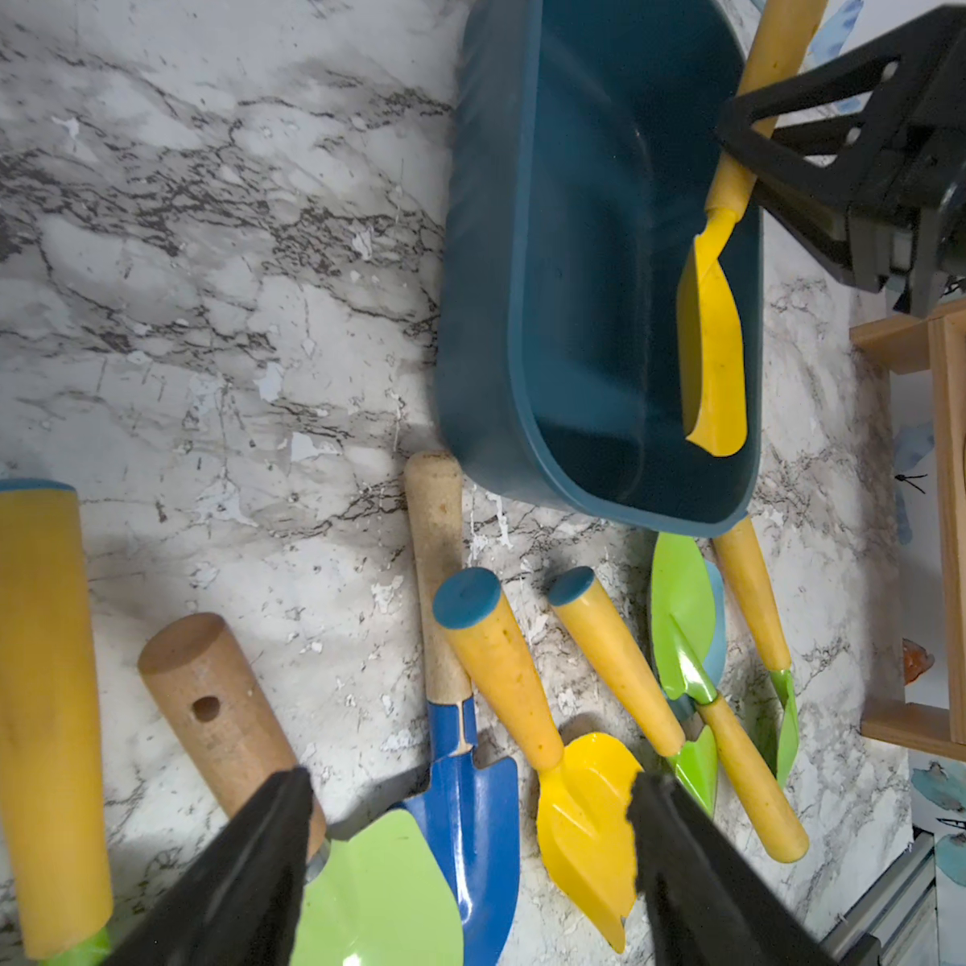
- Test item: indicate whether the yellow shovel at [706, 303] is located left or right of the gripper. Reply in plain English.
- The side of the gripper that the yellow shovel at [706, 303] is on is the right.
- From the camera, how far is the yellow shovel at [706, 303]? Reply in plain English.
- From the lens, the yellow shovel at [706, 303] is about 23.4 cm away.
- In image space from the wrist cam, does the gripper go up or down toward the yellow shovel at [706, 303]? Reply in plain English.
- The gripper, to aim squarely at the yellow shovel at [706, 303], must move in the image up.
